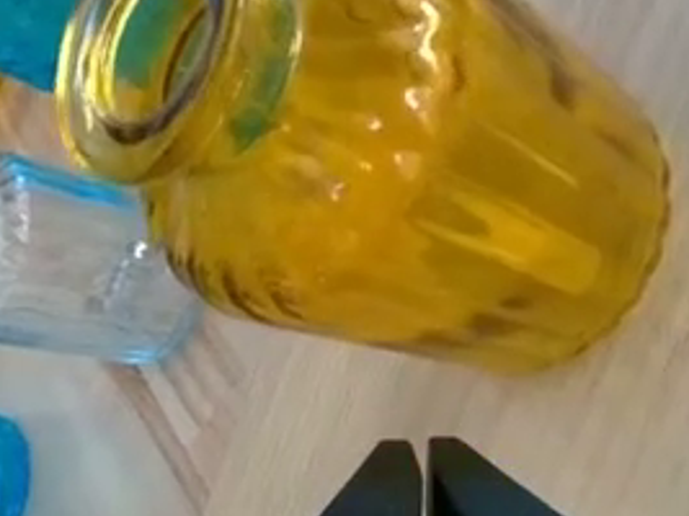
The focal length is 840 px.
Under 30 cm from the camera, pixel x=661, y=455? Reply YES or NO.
YES
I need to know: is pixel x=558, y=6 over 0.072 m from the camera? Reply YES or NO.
YES
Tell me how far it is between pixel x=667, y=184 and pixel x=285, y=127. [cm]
8.6 cm
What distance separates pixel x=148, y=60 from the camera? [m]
0.105 m
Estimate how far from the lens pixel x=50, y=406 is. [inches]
13.9 in
